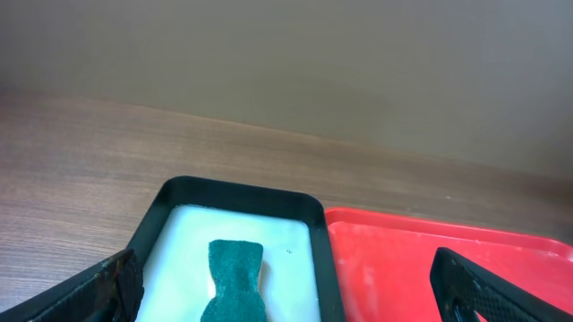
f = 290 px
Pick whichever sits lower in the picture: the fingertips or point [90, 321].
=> point [90, 321]
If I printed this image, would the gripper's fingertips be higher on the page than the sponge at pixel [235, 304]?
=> yes
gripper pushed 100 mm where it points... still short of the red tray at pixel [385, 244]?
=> yes
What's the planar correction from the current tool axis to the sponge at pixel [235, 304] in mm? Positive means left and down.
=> +40, +133
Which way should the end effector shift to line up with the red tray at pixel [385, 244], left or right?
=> right
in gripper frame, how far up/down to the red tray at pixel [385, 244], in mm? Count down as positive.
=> +184
